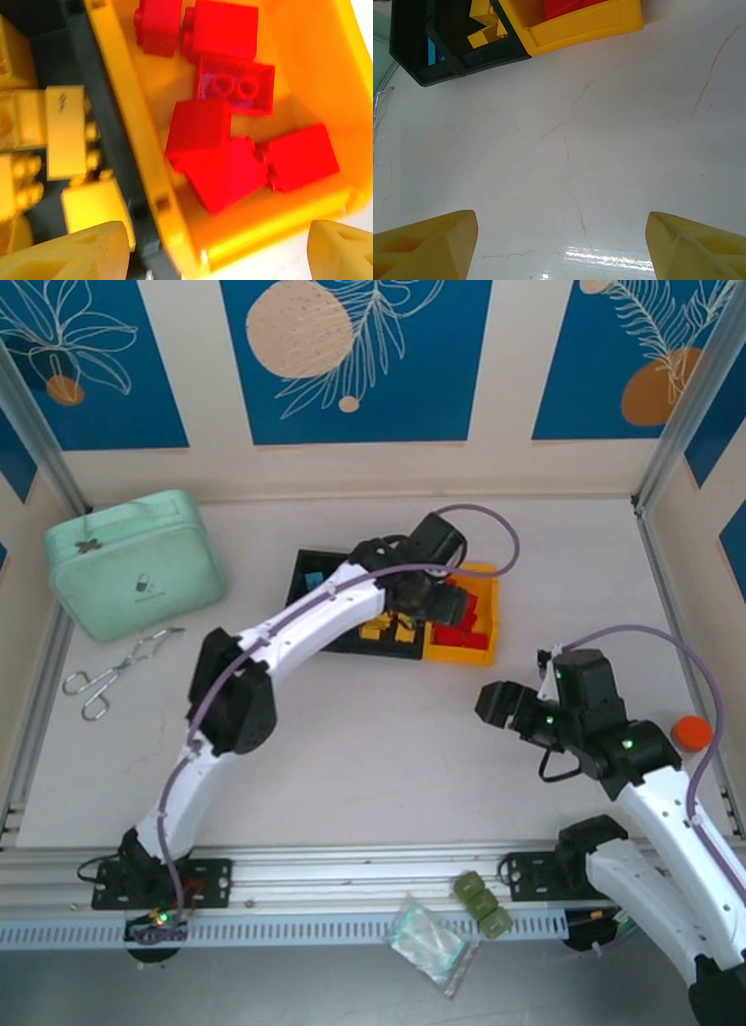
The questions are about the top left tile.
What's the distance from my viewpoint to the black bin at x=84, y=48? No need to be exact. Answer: Approximately 13 centimetres.
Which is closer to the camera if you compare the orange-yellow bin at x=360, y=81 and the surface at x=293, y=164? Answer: The orange-yellow bin at x=360, y=81.
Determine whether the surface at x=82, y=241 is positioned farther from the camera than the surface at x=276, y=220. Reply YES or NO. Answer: NO.
